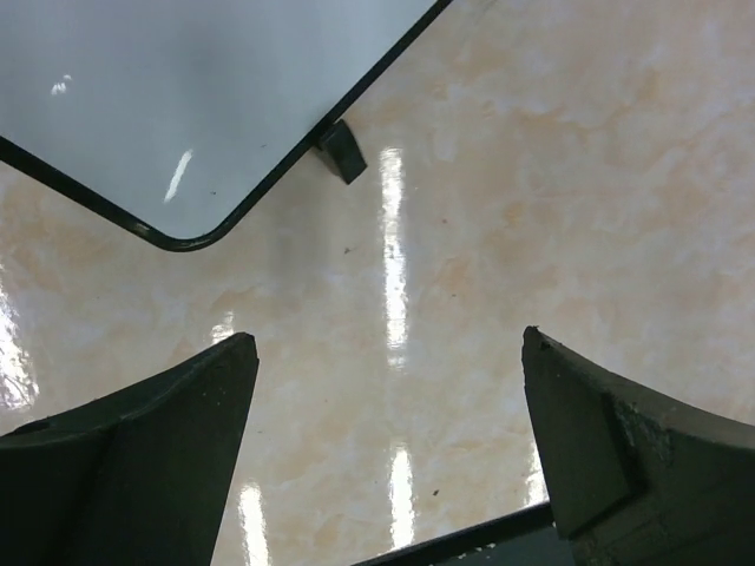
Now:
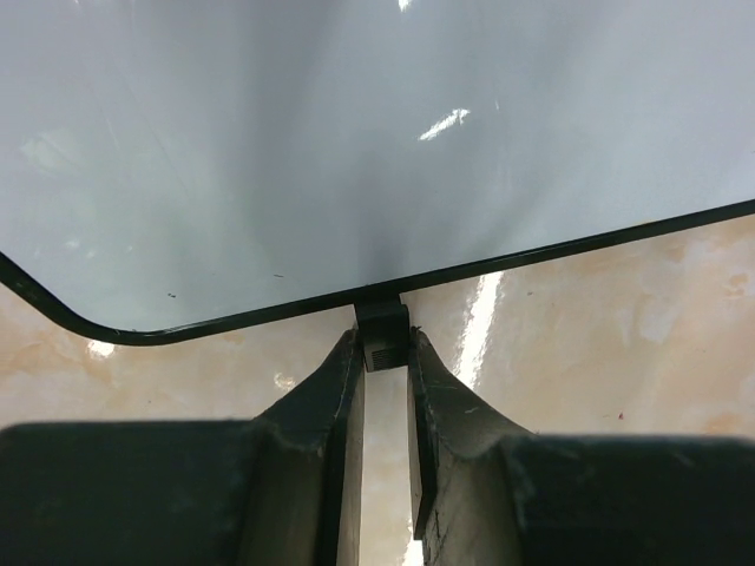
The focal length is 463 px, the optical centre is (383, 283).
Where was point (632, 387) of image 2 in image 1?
[445, 197]
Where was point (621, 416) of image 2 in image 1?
[445, 220]
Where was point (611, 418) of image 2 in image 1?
[439, 223]
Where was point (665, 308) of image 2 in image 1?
[447, 135]
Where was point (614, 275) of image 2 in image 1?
[405, 119]
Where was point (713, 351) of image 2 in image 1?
[489, 159]
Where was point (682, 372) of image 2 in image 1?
[474, 178]
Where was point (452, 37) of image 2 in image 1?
out of view
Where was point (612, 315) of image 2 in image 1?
[414, 148]
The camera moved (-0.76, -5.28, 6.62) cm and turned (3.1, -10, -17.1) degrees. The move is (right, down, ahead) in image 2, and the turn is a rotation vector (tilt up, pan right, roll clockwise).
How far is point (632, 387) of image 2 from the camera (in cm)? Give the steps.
Match in image 1: (445, 197)
Lens distortion: small
With the camera's turn undone = (445, 197) rotated by (-3.1, 10, 17.1) degrees = (548, 254)
Disparity in y = 254 − 387 = -133 px
Pixels from centre = 254 − 283 = -29 px
Depth = (focal length × move down − pixels from centre × move ahead) / disparity = (463 × (-5.28) − (-29) × 6.62) / (-133) = (-2444.64 − (-191.98)) / (-133) = -2252.66 / (-133) = 16.9 cm
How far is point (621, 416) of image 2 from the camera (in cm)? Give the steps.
Match in image 1: (445, 220)
Lens distortion: small
With the camera's turn undone = (445, 220) rotated by (-3.1, 10, 17.1) degrees = (541, 277)
Disparity in y = 277 − 416 = -139 px
Pixels from centre = 277 − 283 = -6 px
Depth = (focal length × move down − pixels from centre × move ahead) / disparity = (463 × (-5.28) − (-6) × 6.62) / (-139) = (-2444.64 − (-39.72)) / (-139) = -2404.92 / (-139) = 17.3 cm
